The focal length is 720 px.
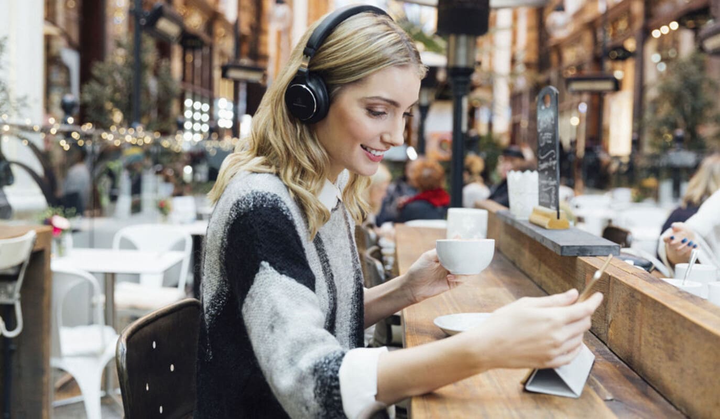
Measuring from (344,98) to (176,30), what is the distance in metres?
9.27

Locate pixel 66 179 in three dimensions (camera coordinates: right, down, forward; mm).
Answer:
(-2734, -281, 6691)

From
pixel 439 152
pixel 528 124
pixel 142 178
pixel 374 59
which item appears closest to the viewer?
pixel 374 59

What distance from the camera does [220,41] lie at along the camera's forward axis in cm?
2169

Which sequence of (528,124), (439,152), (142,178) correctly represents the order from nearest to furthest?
(142,178) → (439,152) → (528,124)

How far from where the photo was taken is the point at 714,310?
1.19 meters

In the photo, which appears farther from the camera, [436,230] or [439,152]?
[439,152]

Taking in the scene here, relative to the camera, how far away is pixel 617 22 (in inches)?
691

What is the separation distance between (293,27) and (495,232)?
26.8m

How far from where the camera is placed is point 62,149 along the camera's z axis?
21.6ft

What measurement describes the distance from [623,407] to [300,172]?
0.70 m

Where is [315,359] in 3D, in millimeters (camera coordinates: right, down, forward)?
(-67, 226, 1082)

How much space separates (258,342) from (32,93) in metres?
8.20

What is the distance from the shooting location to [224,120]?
23.5 meters

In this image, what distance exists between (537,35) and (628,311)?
88.0 ft

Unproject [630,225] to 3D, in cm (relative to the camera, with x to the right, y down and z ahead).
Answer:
(276, 16, 732)

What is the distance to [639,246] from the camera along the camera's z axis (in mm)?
5203

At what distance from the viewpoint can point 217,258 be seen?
131cm

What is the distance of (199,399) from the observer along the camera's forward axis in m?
1.35

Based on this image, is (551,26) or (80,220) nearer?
(80,220)

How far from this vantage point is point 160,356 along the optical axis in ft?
5.40

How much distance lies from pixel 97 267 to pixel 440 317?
282cm
